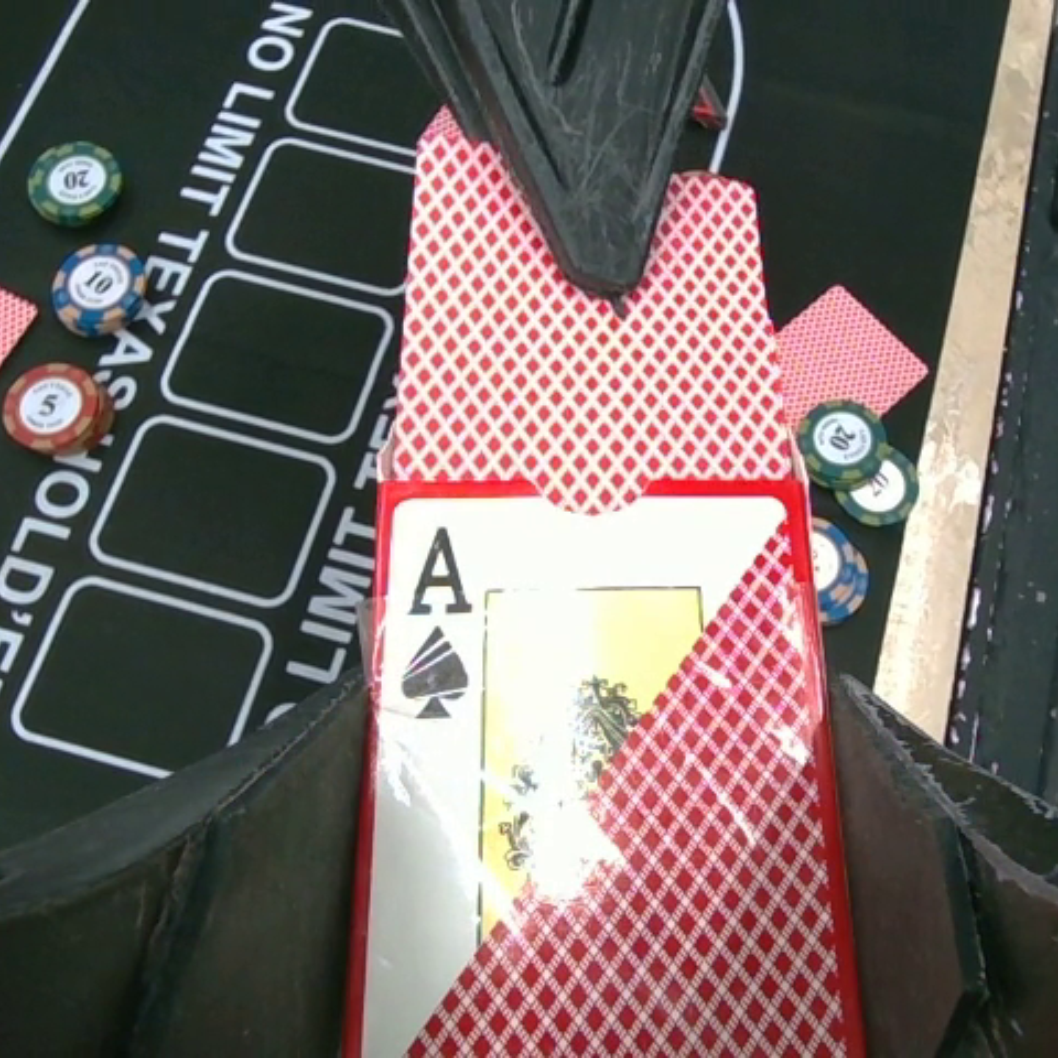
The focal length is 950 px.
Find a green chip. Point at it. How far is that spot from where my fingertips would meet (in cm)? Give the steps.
Where the fingertips would meet: at (605, 693), depth ≈ 14.8 cm
Green chip: at (73, 186), depth ≈ 44.4 cm
Forward = object depth − fingertip depth = 44.4 − 14.8 = 29.6 cm
Right of the fingertips ≈ -26.8 cm
Down from the fingertips ≈ -19.0 cm
Distance = √(forward² + right² + down²) = √(29.6² + (-26.8)² + (-19.0)²) = 44.2 cm
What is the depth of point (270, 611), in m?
0.408
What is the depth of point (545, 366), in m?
0.150
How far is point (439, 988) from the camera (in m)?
0.114
